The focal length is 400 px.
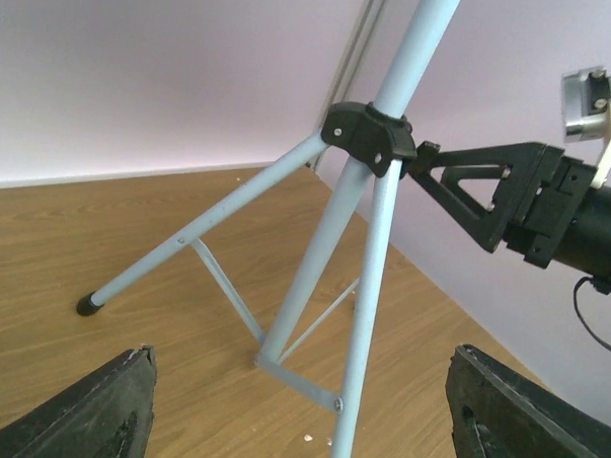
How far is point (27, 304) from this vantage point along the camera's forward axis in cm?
37.0

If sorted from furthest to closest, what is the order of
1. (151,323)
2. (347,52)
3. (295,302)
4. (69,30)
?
(347,52), (69,30), (151,323), (295,302)

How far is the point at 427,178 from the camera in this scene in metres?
0.267

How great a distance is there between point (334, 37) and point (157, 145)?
0.359 metres

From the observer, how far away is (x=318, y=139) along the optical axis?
0.824 ft

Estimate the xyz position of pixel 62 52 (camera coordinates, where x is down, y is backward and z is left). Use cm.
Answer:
(-20.5, -44.9, 28.1)

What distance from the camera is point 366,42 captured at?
0.718 m

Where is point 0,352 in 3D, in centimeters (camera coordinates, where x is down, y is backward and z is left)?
(10.5, -32.9, 26.0)

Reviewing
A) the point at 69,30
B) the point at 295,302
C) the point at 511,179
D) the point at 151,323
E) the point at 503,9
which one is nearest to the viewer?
the point at 511,179

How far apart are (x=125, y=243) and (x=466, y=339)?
0.472 metres

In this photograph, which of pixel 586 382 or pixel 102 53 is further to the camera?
pixel 586 382

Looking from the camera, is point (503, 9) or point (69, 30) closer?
point (69, 30)

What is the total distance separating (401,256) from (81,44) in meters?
0.542

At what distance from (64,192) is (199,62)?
0.841ft

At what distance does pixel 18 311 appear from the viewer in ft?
1.183

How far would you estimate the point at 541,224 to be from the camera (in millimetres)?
234

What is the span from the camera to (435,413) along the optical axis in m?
0.439

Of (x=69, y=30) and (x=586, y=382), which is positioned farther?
(x=586, y=382)

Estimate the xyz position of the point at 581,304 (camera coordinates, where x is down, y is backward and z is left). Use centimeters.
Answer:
(10.4, -54.8, -37.8)

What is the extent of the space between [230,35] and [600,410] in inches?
29.15

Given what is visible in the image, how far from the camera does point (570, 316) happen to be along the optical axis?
22.00 inches

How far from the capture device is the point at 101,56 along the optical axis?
1.569ft

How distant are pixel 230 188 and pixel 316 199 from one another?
16.0 cm
